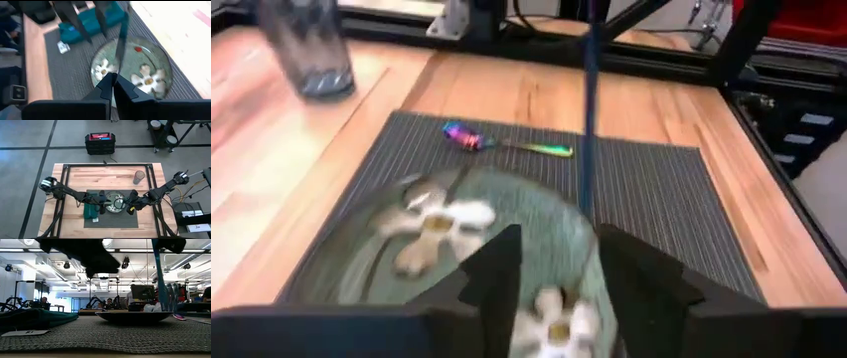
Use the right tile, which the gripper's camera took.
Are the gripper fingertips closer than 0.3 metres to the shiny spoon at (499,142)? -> yes
